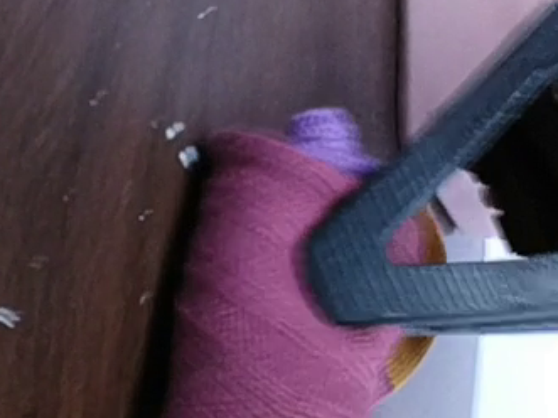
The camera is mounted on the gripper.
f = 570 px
- What's the z-distance of the spot at pixel column 461, row 21 from the camera, in centimetres?
- approx. 24.6 centimetres
- 20 centimetres: is the spot at pixel column 154, row 257 farther than that from the camera? Yes or no?
- no
- Tell me the distance from the camera to the spot at pixel column 302, row 410. Use centimetres.
- approx. 8.3 centimetres
